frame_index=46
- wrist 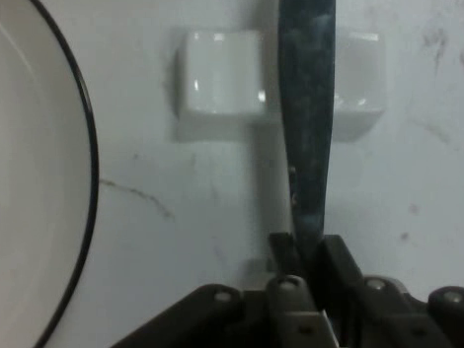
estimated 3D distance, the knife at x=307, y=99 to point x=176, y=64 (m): 0.063
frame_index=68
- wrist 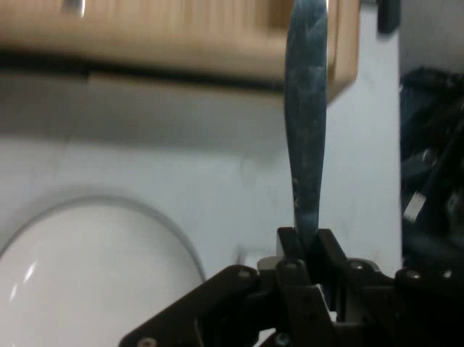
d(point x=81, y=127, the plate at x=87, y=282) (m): 0.138
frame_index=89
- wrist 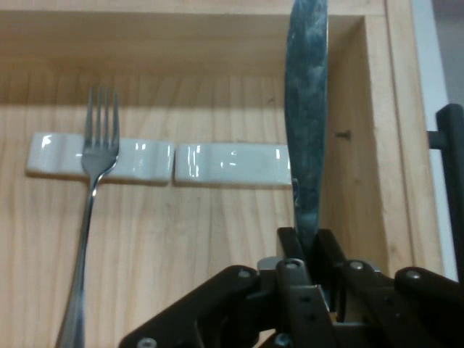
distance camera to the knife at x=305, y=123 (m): 0.172
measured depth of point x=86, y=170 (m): 0.344
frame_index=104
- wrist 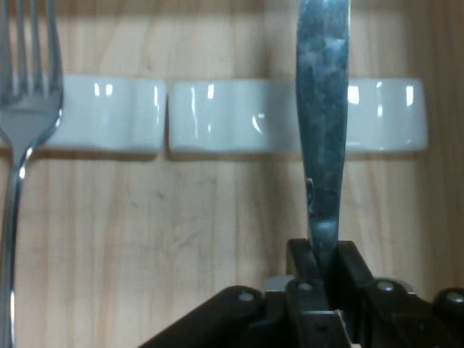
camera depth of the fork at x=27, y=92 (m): 0.238
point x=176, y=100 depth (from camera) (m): 0.239
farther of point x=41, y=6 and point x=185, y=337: point x=41, y=6
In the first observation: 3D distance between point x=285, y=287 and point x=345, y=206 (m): 0.085
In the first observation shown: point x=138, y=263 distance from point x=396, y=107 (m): 0.110
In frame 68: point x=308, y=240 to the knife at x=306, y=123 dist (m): 0.046
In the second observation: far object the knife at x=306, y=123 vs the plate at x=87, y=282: plate
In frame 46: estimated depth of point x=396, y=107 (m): 0.224
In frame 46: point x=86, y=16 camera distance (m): 0.218
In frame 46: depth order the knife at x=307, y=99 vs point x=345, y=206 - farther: point x=345, y=206
